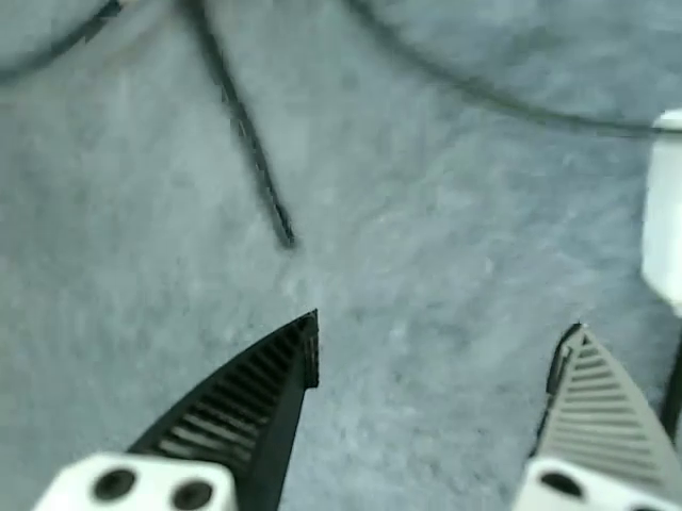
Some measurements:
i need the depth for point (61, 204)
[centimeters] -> 16.0
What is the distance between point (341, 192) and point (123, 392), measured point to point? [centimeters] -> 11.1
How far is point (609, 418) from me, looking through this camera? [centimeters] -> 8.6
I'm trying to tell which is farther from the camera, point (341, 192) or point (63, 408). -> point (63, 408)
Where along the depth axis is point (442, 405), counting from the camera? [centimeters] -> 15.8
